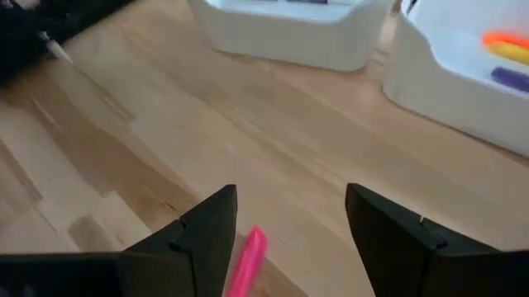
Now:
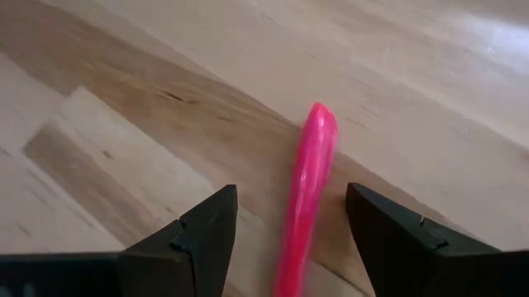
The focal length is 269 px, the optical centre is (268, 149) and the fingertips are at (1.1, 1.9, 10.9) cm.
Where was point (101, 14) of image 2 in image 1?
[137, 144]
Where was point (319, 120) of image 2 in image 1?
[256, 239]
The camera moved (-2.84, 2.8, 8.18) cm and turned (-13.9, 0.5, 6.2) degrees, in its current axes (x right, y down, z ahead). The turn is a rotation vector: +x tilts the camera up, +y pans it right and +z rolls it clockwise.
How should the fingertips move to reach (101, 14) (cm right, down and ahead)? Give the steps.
Match in image 1: (137, 144)
Lens distortion: small
Without the rotation = (137, 144) rotated by (13.9, -0.5, -6.2) degrees = (127, 92)
Parallax in y = 92 - 14 = 78 px
Pixels from centre = 92 - 149 = -57 px
Depth = (focal length * move down - pixels from centre * move ahead) / parallax = (269 * 2.8 - (-57) * 8.18) / 78 = (753.2 - (-466.26)) / 78 = 1219.46 / 78 = 15.6 cm
Right of the camera ≈ -9.9 cm
Down from the camera ≈ -7.9 cm
From the fingertips = (right, down, depth) - fingertips = (-9.9, -7.9, 15.6) - (1.1, 1.9, 10.9) = (-11.0, -9.8, 4.7) cm
Between the fingers? no
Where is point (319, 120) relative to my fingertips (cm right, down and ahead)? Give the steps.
Match in image 1: (256, 239)
Lens distortion: small
Without the rotation = (256, 239) rotated by (13.9, -0.5, -6.2) degrees = (260, 172)
Parallax in x = 260 - 319 = -59 px
Pixels from centre = 260 - 268 = -8 px
Depth = (focal length * move right - pixels from centre * move ahead) / parallax = (269 * (-2.84) - (-8) * 8.18) / (-59) = (-763.96 - (-65.44)) / (-59) = -698.52 / (-59) = 11.8 cm
Right of the camera = (x - centre x) * depth / focal length = (319 - 268) * 11.8 / 269 = 2.2 cm
Down from the camera = (y - centre y) * depth / focal length = (120 - 149) * 11.8 / 269 = -1.3 cm
From the fingertips = (right, down, depth) - fingertips = (2.2, -1.3, 11.8) - (1.1, 1.9, 10.9) = (1.1, -3.2, 0.9) cm
Between the fingers? no
